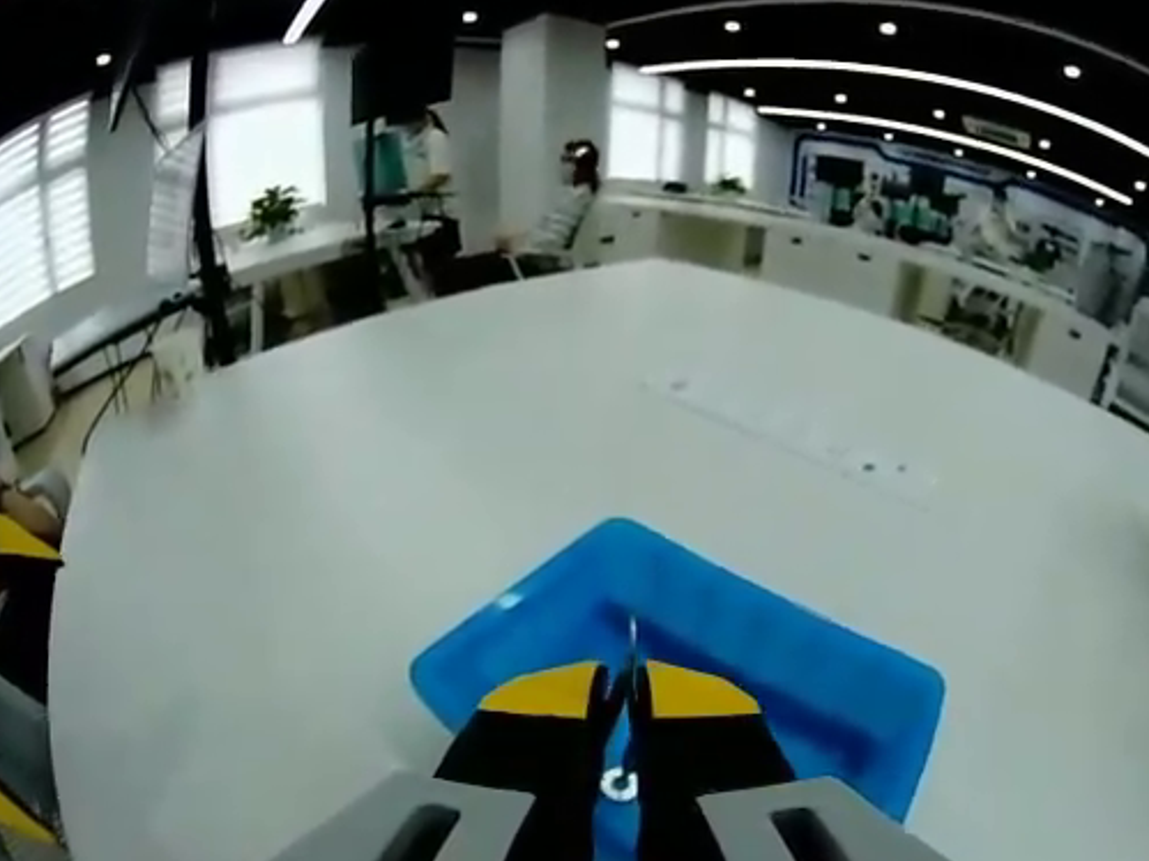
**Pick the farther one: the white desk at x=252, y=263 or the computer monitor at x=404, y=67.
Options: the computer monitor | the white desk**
the white desk

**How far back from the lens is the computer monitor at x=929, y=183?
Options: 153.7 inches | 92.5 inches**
153.7 inches

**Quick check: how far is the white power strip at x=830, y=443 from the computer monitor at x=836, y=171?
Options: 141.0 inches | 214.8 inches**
214.8 inches

